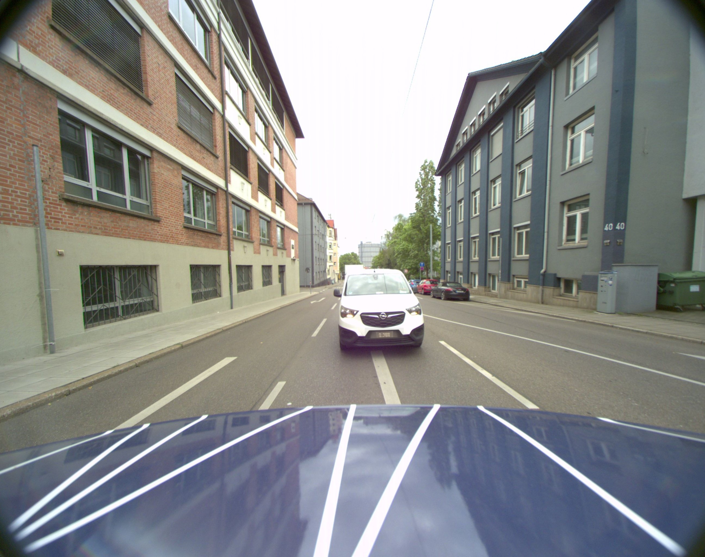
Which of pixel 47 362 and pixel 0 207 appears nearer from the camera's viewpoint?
pixel 0 207

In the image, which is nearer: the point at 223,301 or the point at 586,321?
the point at 586,321

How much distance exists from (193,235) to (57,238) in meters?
4.73

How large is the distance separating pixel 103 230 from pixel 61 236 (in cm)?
96

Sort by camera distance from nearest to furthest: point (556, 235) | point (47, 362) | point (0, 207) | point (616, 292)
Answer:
point (0, 207), point (47, 362), point (616, 292), point (556, 235)

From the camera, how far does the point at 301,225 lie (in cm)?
3985

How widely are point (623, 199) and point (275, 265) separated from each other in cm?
2010

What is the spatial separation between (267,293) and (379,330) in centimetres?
1531

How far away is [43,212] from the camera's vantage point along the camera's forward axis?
5208 millimetres

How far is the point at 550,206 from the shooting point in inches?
517

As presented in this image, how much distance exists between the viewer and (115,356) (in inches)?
219

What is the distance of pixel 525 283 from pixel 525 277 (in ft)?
1.37

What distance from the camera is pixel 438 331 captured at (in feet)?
24.7

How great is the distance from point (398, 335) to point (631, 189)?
40.3ft

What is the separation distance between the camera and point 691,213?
32.2 ft

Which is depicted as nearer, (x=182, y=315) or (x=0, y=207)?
(x=0, y=207)

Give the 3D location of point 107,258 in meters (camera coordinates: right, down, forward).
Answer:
(-6.47, -0.60, 6.51)

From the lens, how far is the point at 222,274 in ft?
39.9

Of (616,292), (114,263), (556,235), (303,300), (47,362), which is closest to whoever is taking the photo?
(47,362)

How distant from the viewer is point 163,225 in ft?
27.8

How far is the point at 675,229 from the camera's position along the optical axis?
9872mm

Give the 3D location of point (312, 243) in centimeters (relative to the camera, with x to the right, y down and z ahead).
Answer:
(-673, -605, 4006)

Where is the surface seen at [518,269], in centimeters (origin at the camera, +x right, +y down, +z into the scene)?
(1054, -74, 1590)
